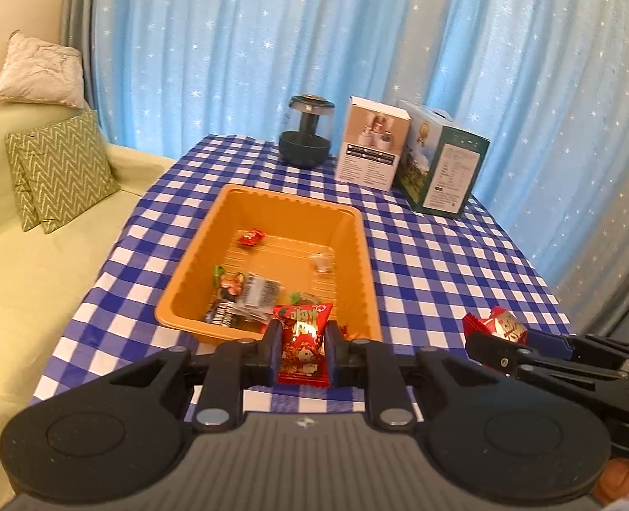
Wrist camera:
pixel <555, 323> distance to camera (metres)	0.449
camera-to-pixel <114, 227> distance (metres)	0.908
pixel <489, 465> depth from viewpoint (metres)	0.041
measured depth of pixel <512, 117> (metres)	0.785
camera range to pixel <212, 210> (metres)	0.397
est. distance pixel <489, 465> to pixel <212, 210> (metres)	0.405
